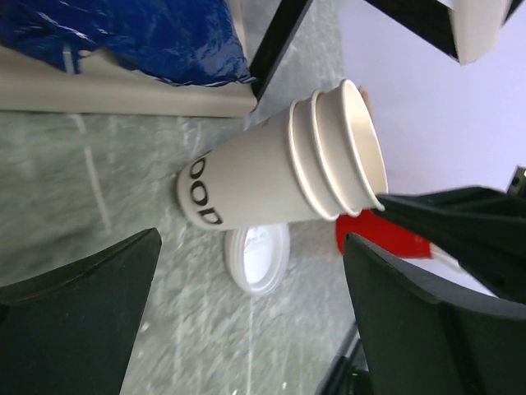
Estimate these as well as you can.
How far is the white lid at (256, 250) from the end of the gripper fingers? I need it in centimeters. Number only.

19.9

